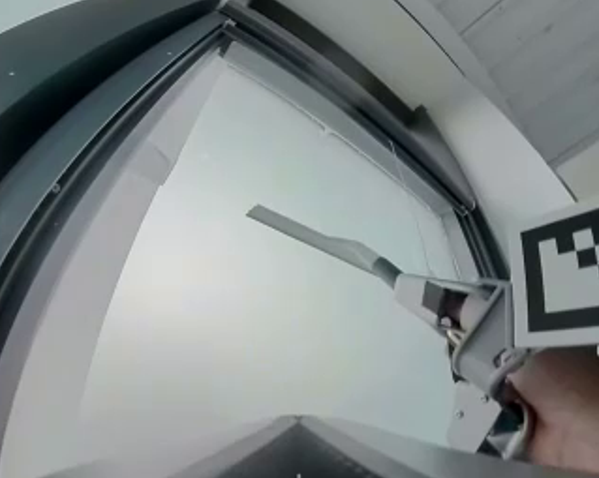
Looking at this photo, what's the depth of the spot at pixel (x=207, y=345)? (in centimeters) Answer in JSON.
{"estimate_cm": 22.2}
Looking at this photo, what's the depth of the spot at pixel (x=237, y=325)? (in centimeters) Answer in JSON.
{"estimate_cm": 25.1}
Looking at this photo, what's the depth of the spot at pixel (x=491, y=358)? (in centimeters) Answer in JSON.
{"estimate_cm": 11.2}
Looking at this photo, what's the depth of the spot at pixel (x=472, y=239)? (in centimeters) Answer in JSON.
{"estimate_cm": 71.5}
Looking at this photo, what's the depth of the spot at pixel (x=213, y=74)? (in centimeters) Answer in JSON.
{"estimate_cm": 47.5}
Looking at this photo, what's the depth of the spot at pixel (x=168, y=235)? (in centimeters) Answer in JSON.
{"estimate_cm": 25.8}
